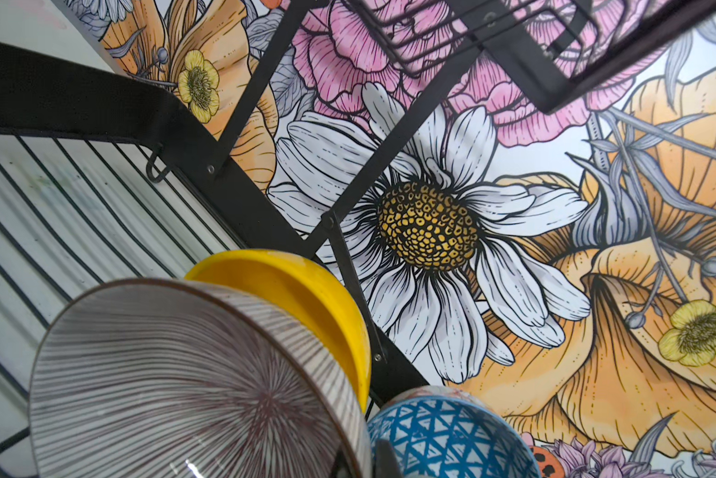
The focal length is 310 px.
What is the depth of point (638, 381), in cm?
29.1
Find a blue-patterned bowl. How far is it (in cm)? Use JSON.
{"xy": [454, 442], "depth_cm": 23.2}
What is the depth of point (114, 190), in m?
0.228
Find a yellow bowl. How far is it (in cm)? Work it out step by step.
Pixel: (283, 278)
Opposite edges: (225, 251), (370, 358)
Size in pixels = sqrt((370 - 225)**2 + (358 - 251)**2) = 180 px
True size ~ 8.0 cm
Distance from the camera = focal length * true size / size in pixels = 310 * 8.0 / 180 = 13.8 cm
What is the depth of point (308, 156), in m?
0.324
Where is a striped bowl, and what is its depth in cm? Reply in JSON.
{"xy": [195, 416], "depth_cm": 12.2}
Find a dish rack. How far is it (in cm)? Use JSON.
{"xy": [6, 97], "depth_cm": 16.3}
